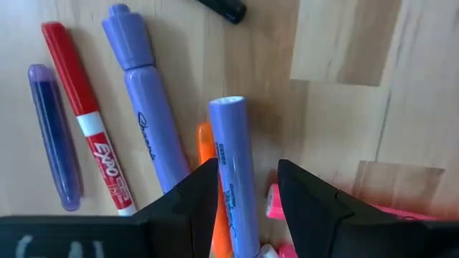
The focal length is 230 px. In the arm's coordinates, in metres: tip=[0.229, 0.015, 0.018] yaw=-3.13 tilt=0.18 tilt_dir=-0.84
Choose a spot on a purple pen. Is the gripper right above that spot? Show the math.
Purple pen: pixel (51, 136)
Spot straight below the gripper: (253, 166)
Offset right in the image ≈ -0.114 m
Offset up in the image ≈ 0.011 m
Image right, in the arm's axes = (cos(yaw), sin(yaw)) = (cos(-3.13), sin(-3.13)) = (-1.000, -0.012)
Image up, in the arm's axes = (-sin(yaw), cos(yaw)) = (0.012, -1.000)
Move = offset right × image right + offset up × image up = -0.114 × (-1.000, -0.012) + 0.011 × (0.012, -1.000) = (0.114, -0.010) m
New position = tip + move = (0.229, 0.015) + (0.114, -0.010) = (0.343, 0.005) m
Length of the move = √(0.114² + (-0.010)²) = 0.114 m
Lined up (within 0.02 m)? 0.114 ≥ 0.02, so no
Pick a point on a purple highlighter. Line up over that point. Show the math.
Purple highlighter: pixel (237, 171)
Spot straight below the gripper: (253, 166)
Offset right in the image ≈ -0.008 m
Offset up in the image ≈ -0.002 m
Image right, in the arm's axes = (cos(yaw), sin(yaw)) = (cos(-3.13), sin(-3.13)) = (-1.000, -0.012)
Image up, in the arm's axes = (-sin(yaw), cos(yaw)) = (0.012, -1.000)
Move = offset right × image right + offset up × image up = -0.008 × (-1.000, -0.012) + (-0.002) × (0.012, -1.000) = (0.008, 0.002) m
New position = tip + move = (0.229, 0.015) + (0.008, 0.002) = (0.237, 0.017) m
Length of the move = √(0.008² + 0.002²) = 0.008 m
Lined up before the move (within 0.02 m)? 0.008 < 0.02, so yes
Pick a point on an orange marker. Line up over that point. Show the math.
Orange marker: pixel (206, 143)
Spot straight below the gripper: (253, 166)
Offset right in the image ≈ -0.026 m
Offset up in the image ≈ 0.009 m
Image right, in the arm's axes = (cos(yaw), sin(yaw)) = (cos(-3.13), sin(-3.13)) = (-1.000, -0.012)
Image up, in the arm's axes = (-sin(yaw), cos(yaw)) = (0.012, -1.000)
Move = offset right × image right + offset up × image up = -0.026 × (-1.000, -0.012) + 0.009 × (0.012, -1.000) = (0.026, -0.009) m
New position = tip + move = (0.229, 0.015) + (0.026, -0.009) = (0.255, 0.006) m
Length of the move = √(0.026² + (-0.009)²) = 0.028 m
Lined up before the move (within 0.02 m)? 0.028 ≥ 0.02, so no
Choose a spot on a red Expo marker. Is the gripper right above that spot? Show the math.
Red Expo marker: pixel (86, 126)
Spot straight below the gripper: (253, 166)
Offset right in the image ≈ -0.092 m
Offset up in the image ≈ 0.017 m
Image right, in the arm's axes = (cos(yaw), sin(yaw)) = (cos(-3.13), sin(-3.13)) = (-1.000, -0.012)
Image up, in the arm's axes = (-sin(yaw), cos(yaw)) = (0.012, -1.000)
Move = offset right × image right + offset up × image up = -0.092 × (-1.000, -0.012) + 0.017 × (0.012, -1.000) = (0.092, -0.016) m
New position = tip + move = (0.229, 0.015) + (0.092, -0.016) = (0.321, -0.001) m
Length of the move = √(0.092² + (-0.016)²) = 0.093 m
Lined up (within 0.02 m)? 0.093 ≥ 0.02, so no
